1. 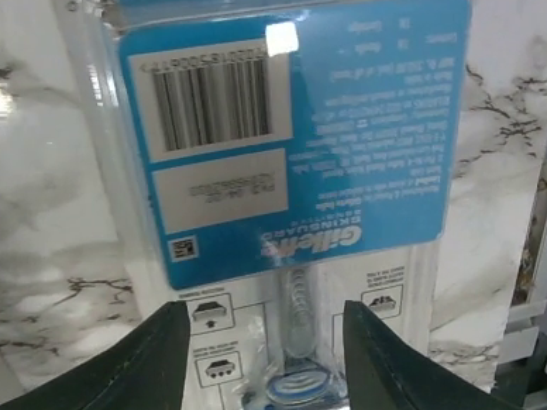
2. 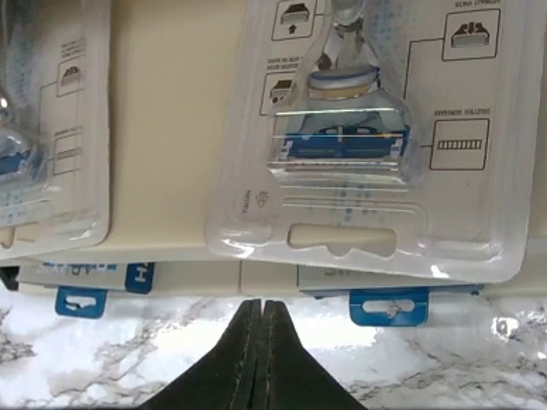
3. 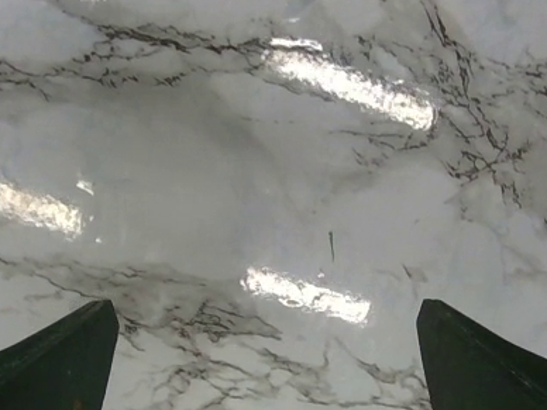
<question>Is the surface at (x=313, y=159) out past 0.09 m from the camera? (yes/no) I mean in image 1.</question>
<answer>Yes.</answer>
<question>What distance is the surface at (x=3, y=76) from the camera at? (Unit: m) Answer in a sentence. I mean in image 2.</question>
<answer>The distance between the lens and the surface at (x=3, y=76) is 0.242 m.</answer>
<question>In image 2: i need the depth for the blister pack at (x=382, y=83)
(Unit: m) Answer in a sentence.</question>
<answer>The depth at the blister pack at (x=382, y=83) is 0.170 m.</answer>
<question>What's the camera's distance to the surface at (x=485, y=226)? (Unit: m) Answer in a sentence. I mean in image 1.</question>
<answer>Seen from the camera, the surface at (x=485, y=226) lies at a depth of 0.197 m.</answer>
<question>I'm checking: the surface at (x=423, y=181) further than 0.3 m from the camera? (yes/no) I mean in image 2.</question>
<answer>No.</answer>
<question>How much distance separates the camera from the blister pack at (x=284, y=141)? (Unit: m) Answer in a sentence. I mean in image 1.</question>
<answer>Relative to the camera, the blister pack at (x=284, y=141) sits at a depth of 0.135 m.</answer>
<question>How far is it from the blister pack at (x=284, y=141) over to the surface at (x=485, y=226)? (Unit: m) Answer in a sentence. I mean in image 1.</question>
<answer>Between the blister pack at (x=284, y=141) and the surface at (x=485, y=226), the distance is 0.099 m.</answer>
